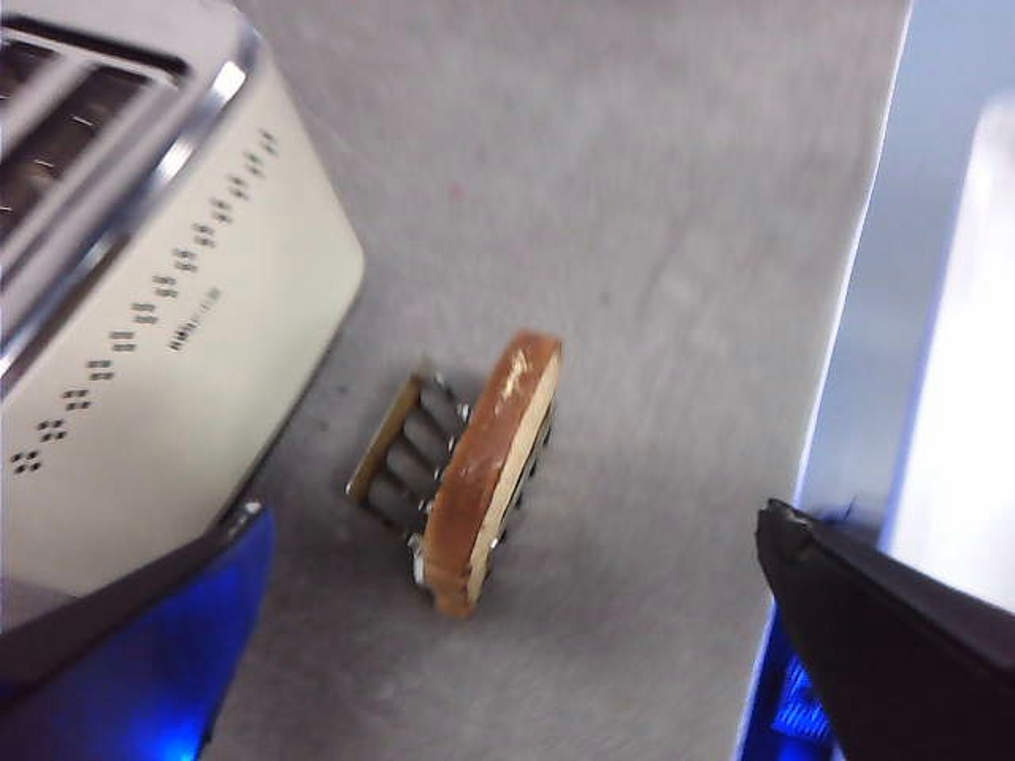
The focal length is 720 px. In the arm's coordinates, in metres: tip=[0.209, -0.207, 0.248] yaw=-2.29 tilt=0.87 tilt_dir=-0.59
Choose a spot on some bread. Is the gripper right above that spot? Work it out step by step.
Bread: pixel (494, 466)
Going straight down, the gripper lands at: (599, 678)
Offset right in the image ~ -0.023 m
Offset up in the image ~ 0.053 m
Image right, in the arm's axes = (cos(yaw), sin(yaw)) = (cos(-2.29), sin(-2.29)) = (-0.659, -0.752)
Image up, in the arm's axes = (-sin(yaw), cos(yaw)) = (0.752, -0.659)
Move = offset right * image right + offset up * image up = -0.023 * (-0.659, -0.752) + 0.053 * (0.752, -0.659) = (0.055, -0.018) m
Target = tip + move = (0.209, -0.207) + (0.055, -0.018) = (0.264, -0.225) m
Distance to move = sqrt(0.055**2 + (-0.018)**2) = 0.058 m
Lined up (within 0.02 m)? 0.058 >= 0.02, so no
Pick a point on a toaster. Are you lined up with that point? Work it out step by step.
Toaster: pixel (151, 300)
Going straight down, the gripper lands at: (599, 678)
Offset right in the image ~ -0.157 m
Offset up in the image ~ 0.124 m
Image right, in the arm's axes = (cos(yaw), sin(yaw)) = (cos(-2.29), sin(-2.29)) = (-0.659, -0.752)
Image up, in the arm's axes = (-sin(yaw), cos(yaw)) = (0.752, -0.659)
Move = offset right * image right + offset up * image up = -0.157 * (-0.659, -0.752) + 0.124 * (0.752, -0.659) = (0.197, 0.036) m
Target = tip + move = (0.209, -0.207) + (0.197, 0.036) = (0.406, -0.171) m
Distance to move = sqrt(0.197**2 + 0.036**2) = 0.200 m
Lined up (within 0.02 m)? 0.200 >= 0.02, so no
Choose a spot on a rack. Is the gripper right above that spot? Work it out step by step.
Rack: pixel (398, 460)
Going straight down, the gripper lands at: (599, 678)
Offset right in the image ~ -0.092 m
Offset up in the image ~ 0.099 m
Image right, in the arm's axes = (cos(yaw), sin(yaw)) = (cos(-2.29), sin(-2.29)) = (-0.659, -0.752)
Image up, in the arm's axes = (-sin(yaw), cos(yaw)) = (0.752, -0.659)
Move = offset right * image right + offset up * image up = -0.092 * (-0.659, -0.752) + 0.099 * (0.752, -0.659) = (0.135, 0.004) m
Target = tip + move = (0.209, -0.207) + (0.135, 0.004) = (0.344, -0.203) m
Distance to move = sqrt(0.135**2 + 0.004**2) = 0.135 m
Lined up (within 0.02 m)? 0.135 >= 0.02, so no
